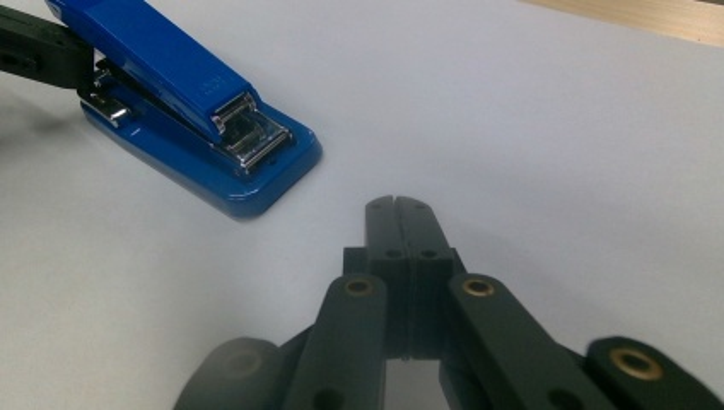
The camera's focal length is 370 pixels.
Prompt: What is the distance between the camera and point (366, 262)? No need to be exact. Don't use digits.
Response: Eight centimetres

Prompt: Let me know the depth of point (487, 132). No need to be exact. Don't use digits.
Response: Seventeen centimetres

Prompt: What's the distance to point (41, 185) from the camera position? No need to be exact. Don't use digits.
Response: Seventeen centimetres

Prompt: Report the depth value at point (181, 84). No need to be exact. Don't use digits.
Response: Fourteen centimetres

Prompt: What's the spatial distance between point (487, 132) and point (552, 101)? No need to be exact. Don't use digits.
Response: Four centimetres

